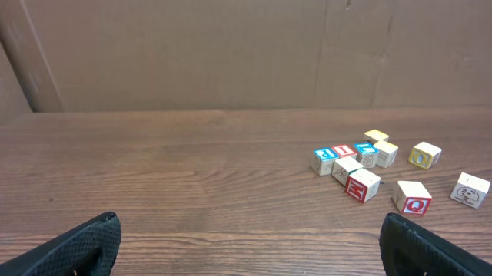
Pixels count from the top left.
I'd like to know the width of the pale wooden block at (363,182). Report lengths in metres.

The pale wooden block at (363,182): about 0.040 m.

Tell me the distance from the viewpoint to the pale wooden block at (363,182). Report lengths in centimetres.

The pale wooden block at (363,182) sits about 32.9 cm away.

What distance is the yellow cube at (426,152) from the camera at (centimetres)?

Roughly 39.2 cm from the viewpoint.

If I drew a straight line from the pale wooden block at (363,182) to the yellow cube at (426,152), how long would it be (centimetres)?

About 14.9 cm.

